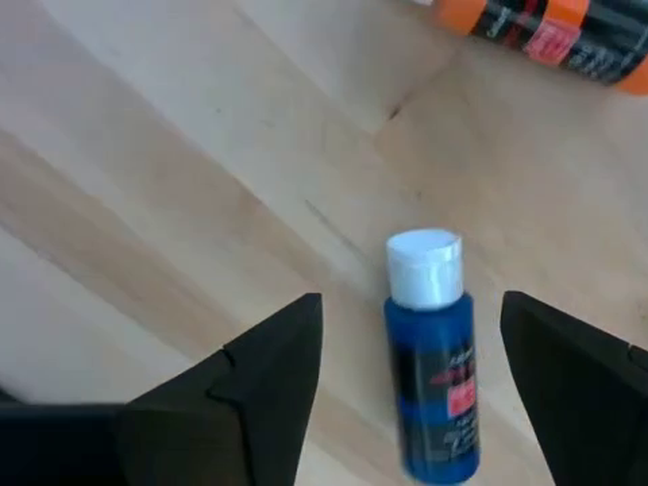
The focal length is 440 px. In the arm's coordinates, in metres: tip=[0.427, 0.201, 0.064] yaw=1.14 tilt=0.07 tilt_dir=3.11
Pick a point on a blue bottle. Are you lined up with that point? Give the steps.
Blue bottle: pixel (429, 304)
Spot straight below the gripper: (416, 255)
Gap right in the image ≈ 0.005 m
Gap up in the image ≈ -0.016 m
Image right, in the arm's axes = (cos(yaw), sin(yaw)) = (cos(1.14), sin(1.14)) = (0.418, 0.909)
Image up, in the arm's axes = (-sin(yaw), cos(yaw)) = (-0.909, 0.418)
Move = gap right × image right + gap up × image up = 0.005 × (0.418, 0.909) + (-0.016) × (-0.909, 0.418) = (0.017, -0.002) m
Target = tip + move = (0.427, 0.201) + (0.017, -0.002) = (0.444, 0.199) m
Distance to move = √(0.017² + (-0.002)²) = 0.017 m
Lined up (within 0.02 m)? 0.017 < 0.02, so yes
